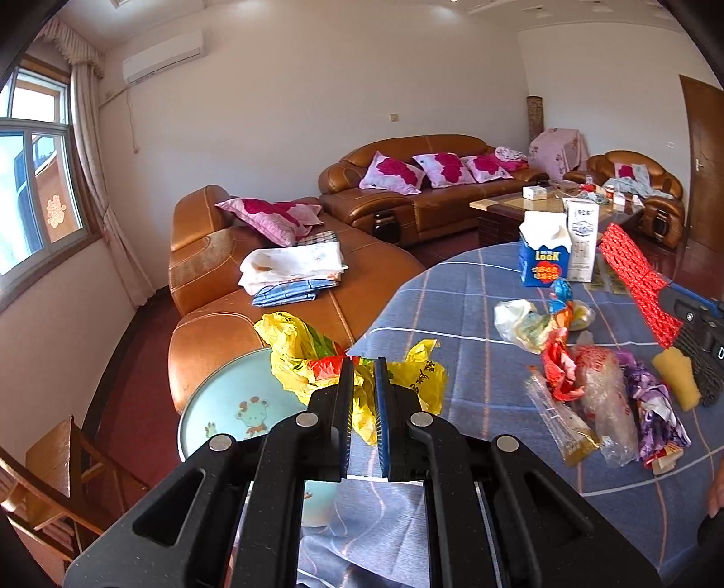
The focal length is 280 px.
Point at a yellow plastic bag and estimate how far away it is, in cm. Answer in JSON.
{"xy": [305, 360], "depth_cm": 13.9}
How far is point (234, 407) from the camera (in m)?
0.354
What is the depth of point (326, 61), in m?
1.946
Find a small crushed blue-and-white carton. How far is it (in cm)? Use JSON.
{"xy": [544, 253], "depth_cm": 33.8}
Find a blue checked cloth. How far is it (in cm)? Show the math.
Location: (300, 291)
Edges: (253, 298), (336, 285)
Size in pixels = √((336 − 253)² + (298 − 285)²) = 84 px
Physical size ≈ 28.4 cm
Distance = focal length × physical size / size in pixels = 280 × 28.4 / 84 = 94.7 cm
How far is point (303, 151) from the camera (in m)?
2.276
